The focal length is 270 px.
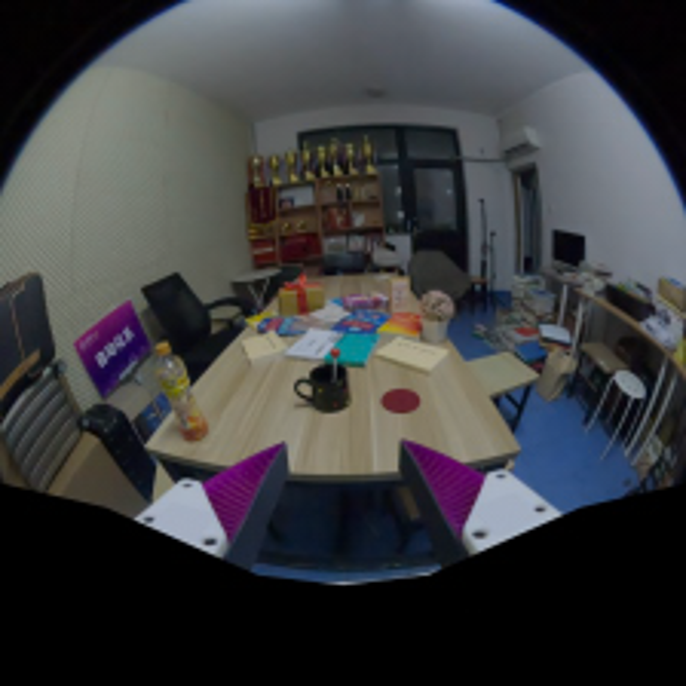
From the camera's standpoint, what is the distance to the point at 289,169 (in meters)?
2.944

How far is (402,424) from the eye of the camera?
54.2 cm

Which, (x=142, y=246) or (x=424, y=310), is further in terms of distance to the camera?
(x=142, y=246)

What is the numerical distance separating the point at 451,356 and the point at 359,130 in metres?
3.618

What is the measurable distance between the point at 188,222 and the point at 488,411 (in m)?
2.596

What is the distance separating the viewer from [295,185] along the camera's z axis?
10.051ft

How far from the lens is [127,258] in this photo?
132.5cm

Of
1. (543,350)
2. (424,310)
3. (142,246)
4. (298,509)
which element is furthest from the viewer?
(543,350)

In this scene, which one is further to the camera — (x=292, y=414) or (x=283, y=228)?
(x=283, y=228)

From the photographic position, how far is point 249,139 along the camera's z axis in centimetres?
278.2

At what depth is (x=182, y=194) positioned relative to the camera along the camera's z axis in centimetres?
180.4

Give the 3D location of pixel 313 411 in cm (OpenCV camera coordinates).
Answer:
(-6.8, 16.2, 60.7)

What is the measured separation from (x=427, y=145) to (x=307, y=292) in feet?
10.975

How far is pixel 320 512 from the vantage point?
1015mm

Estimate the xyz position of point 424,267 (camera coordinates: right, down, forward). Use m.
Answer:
(0.921, -0.844, 2.885)

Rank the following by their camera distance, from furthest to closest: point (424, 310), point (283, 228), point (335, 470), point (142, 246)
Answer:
point (283, 228), point (142, 246), point (424, 310), point (335, 470)

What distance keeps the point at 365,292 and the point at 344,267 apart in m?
1.192

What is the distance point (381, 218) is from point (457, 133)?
1.943 meters

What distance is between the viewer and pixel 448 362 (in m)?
0.756

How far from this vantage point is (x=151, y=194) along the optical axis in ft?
4.653

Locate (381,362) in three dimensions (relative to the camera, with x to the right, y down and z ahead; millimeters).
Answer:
(113, 62, 792)

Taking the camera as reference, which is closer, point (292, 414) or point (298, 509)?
point (292, 414)

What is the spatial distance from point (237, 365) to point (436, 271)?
2631 millimetres
